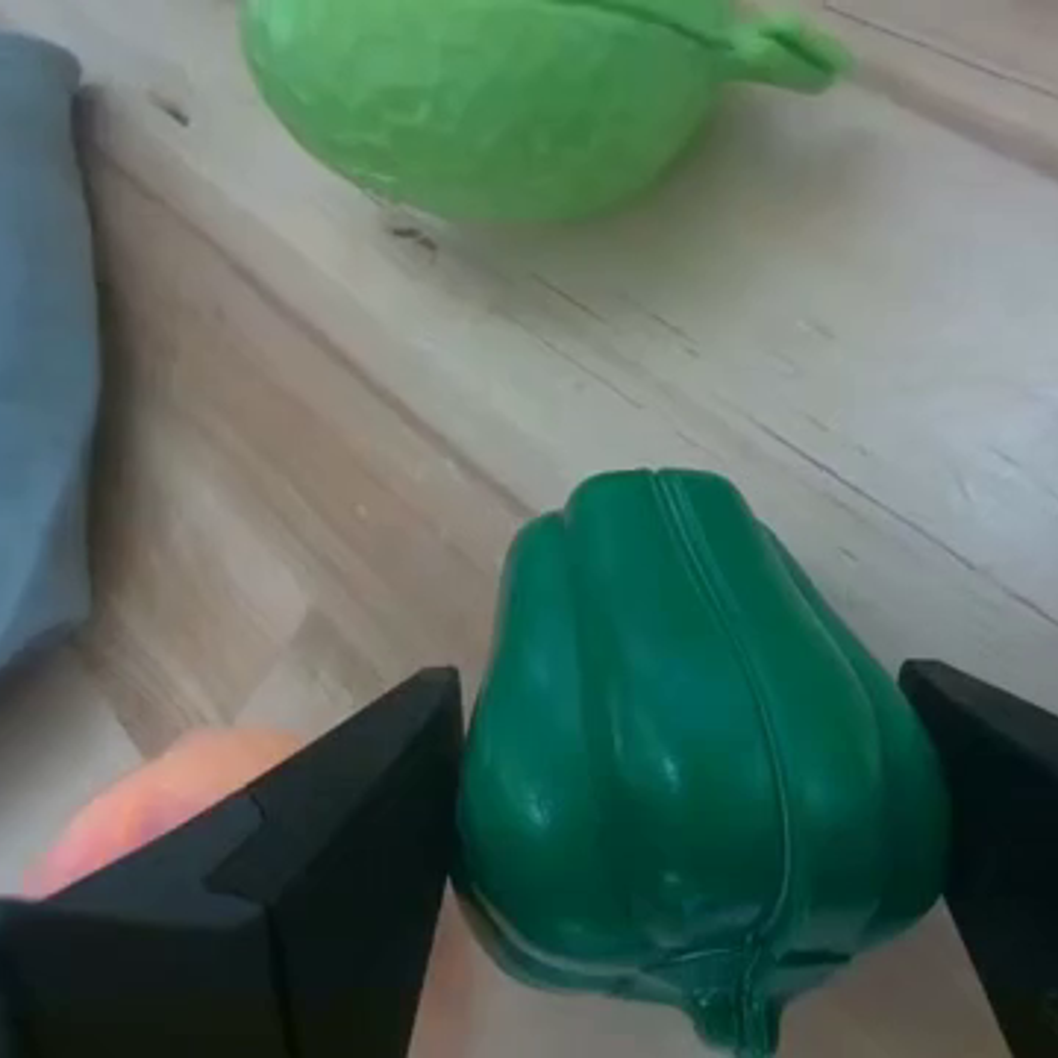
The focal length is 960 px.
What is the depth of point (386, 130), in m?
0.125
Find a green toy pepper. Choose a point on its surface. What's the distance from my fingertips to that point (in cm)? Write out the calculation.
Where the fingertips would meet: at (684, 697), depth ≈ 10.9 cm
Green toy pepper: at (700, 809), depth ≈ 7.8 cm
Ahead = object depth − fingertip depth = 7.8 − 10.9 = -3.1 cm
Right of the fingertips ≈ -0.2 cm
Down from the fingertips ≈ 0.4 cm
Total distance = √(ahead² + right² + down²) = √((-3.1)² + (-0.2)² + 0.4²) = 3.1 cm
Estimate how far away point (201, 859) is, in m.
0.063
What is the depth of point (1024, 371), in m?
0.119
